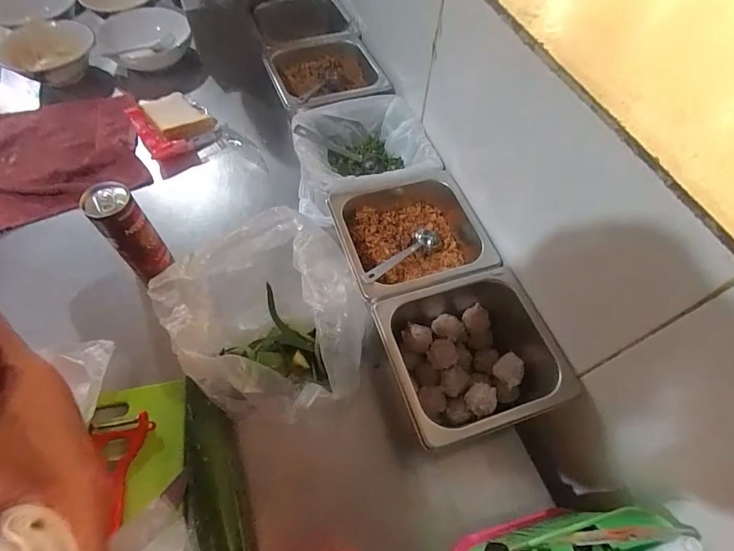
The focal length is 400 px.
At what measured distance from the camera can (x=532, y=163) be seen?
18.08 inches

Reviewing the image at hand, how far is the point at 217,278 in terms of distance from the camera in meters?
0.465

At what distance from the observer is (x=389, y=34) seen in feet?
2.715

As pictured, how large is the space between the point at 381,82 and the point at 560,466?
0.598 m

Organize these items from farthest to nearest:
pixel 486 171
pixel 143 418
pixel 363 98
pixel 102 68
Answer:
pixel 102 68 → pixel 363 98 → pixel 486 171 → pixel 143 418

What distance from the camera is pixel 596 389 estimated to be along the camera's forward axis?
397 millimetres

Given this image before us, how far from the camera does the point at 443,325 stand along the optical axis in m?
0.480

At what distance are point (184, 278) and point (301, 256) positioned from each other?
14.0 cm

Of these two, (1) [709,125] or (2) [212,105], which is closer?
(1) [709,125]

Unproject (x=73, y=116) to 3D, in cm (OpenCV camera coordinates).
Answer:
(-49.9, -27.1, 68.8)

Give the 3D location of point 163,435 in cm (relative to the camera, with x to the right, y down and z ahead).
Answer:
(-22.6, 17.7, 44.9)

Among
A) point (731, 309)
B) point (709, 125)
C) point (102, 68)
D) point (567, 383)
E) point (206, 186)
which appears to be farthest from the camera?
point (102, 68)

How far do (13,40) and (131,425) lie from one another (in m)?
0.783

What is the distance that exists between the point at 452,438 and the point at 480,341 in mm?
157

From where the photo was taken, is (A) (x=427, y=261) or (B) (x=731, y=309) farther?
(A) (x=427, y=261)

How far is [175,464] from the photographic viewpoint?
42.6cm

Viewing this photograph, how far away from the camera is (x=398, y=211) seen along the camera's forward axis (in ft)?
1.837

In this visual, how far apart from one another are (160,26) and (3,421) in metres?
0.811

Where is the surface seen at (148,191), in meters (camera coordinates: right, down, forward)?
(-0.360, -0.139, 0.666)

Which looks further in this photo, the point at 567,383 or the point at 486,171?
the point at 486,171

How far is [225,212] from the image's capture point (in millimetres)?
674

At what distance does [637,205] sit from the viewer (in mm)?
293

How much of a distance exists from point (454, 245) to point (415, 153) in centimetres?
15.7
